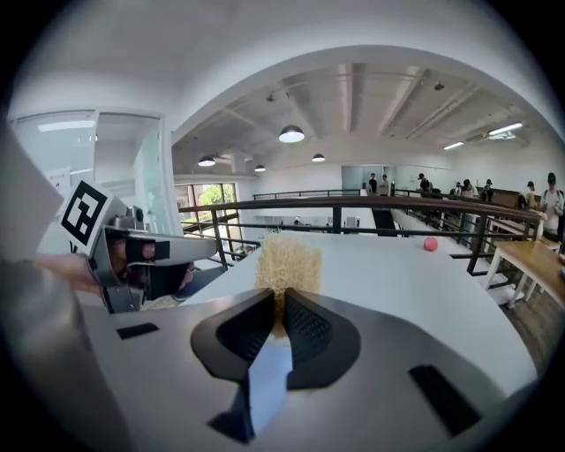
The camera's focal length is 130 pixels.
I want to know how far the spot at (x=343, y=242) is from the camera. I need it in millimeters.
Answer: 718
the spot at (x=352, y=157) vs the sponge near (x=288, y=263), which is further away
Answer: spot at (x=352, y=157)
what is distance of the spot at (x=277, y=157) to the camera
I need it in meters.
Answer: 6.505
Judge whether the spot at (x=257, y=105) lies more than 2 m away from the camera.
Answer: Yep.
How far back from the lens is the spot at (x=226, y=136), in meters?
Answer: 4.345
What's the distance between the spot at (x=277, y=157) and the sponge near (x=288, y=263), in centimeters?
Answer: 723.6
